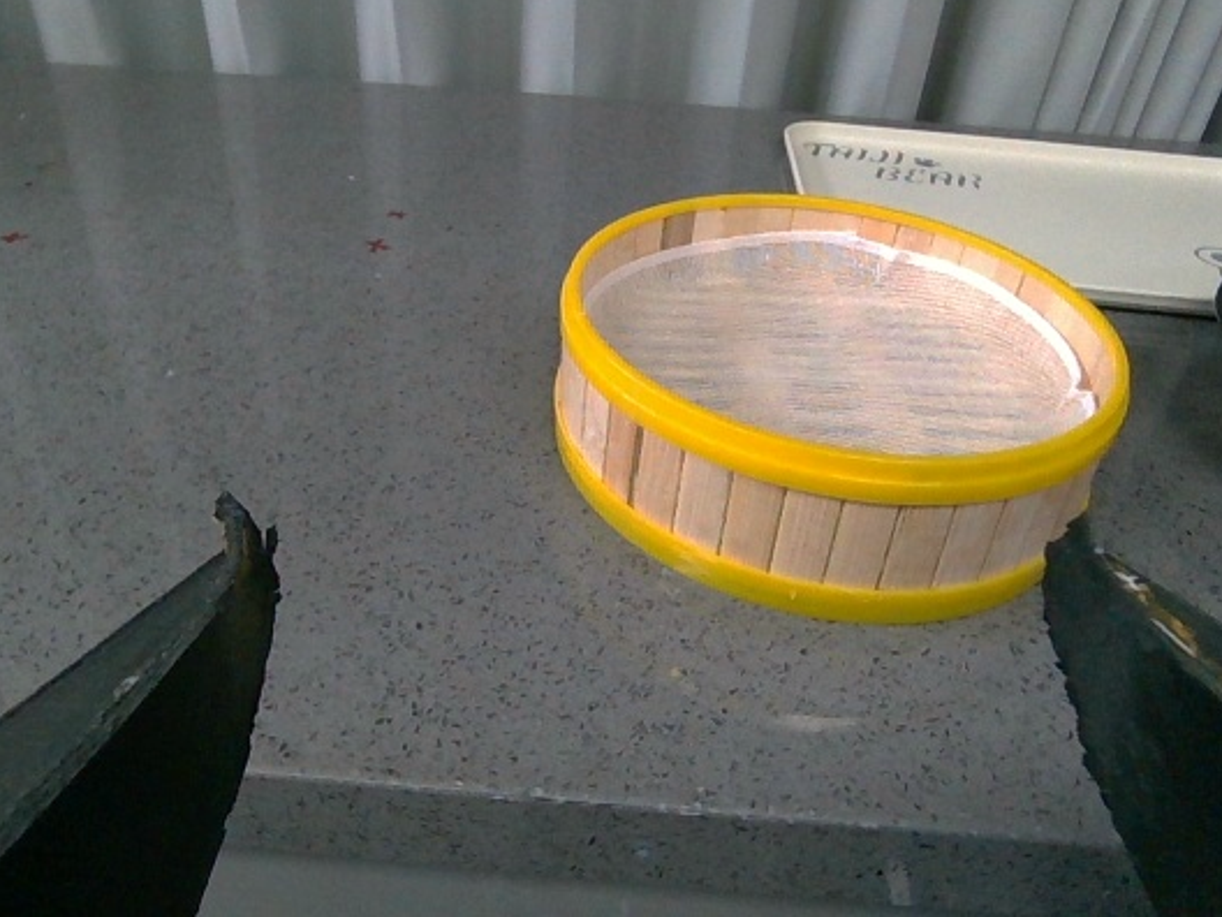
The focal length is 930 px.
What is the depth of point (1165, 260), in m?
0.585
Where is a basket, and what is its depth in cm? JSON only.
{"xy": [917, 512], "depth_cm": 28.6}
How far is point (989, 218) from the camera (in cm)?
63.4
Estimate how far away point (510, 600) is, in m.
0.310
